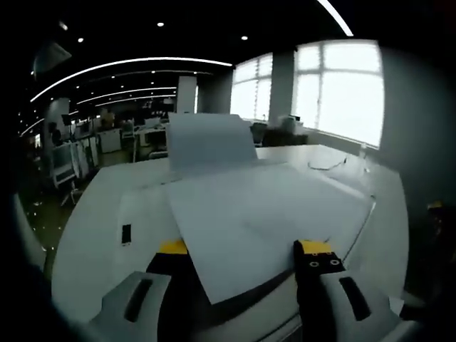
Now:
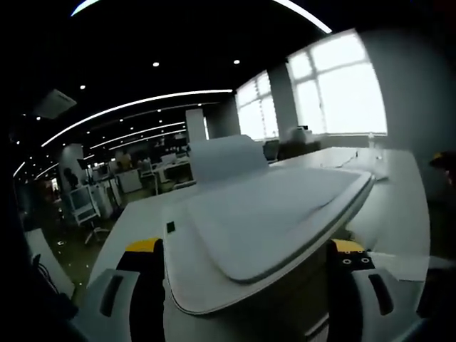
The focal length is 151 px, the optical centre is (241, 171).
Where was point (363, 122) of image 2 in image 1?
[357, 130]
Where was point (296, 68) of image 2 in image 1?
[304, 58]
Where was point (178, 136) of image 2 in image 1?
[167, 101]
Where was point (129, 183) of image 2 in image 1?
[109, 143]
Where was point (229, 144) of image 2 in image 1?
[216, 122]
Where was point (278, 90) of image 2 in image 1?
[279, 76]
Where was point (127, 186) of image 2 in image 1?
[107, 146]
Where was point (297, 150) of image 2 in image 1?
[284, 139]
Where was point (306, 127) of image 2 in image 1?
[298, 118]
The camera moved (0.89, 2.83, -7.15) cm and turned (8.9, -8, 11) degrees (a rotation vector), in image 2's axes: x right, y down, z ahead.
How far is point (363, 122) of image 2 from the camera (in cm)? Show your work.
Match in image 1: (357, 130)
Lens distortion: too large to triangulate
Depth by eye ≈ 163.4 cm
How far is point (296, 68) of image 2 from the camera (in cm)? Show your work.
Match in image 1: (304, 58)
Lens distortion: too large to triangulate
Depth by eye ≈ 236.2 cm
